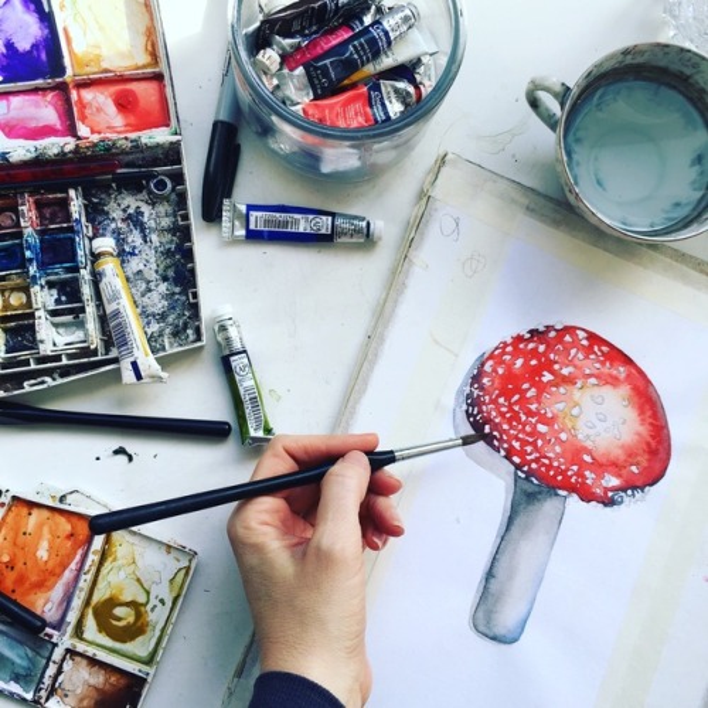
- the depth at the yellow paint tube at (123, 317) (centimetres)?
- 63.6 cm
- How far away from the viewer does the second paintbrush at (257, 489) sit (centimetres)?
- 60.5 cm
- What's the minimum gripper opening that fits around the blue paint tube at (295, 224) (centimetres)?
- 1.8 cm
